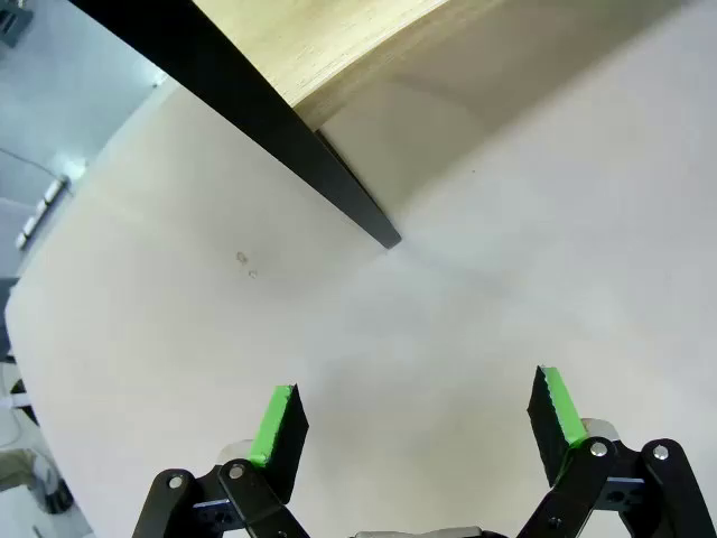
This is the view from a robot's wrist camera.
For the surface at 527,510 and the surface at 435,89, which is farther from the camera?
(A) the surface at 435,89
(B) the surface at 527,510
Answer: (A) the surface at 435,89
Give me the depth of the surface at 177,204.
(A) 0.146 meters
(B) 0.079 meters
(C) 0.491 meters
(D) 0.268 meters
Answer: (D) 0.268 meters
Can you tell if the surface at 454,491 is closer to the camera than the surface at 185,333?
(A) No
(B) Yes
Answer: (B) Yes
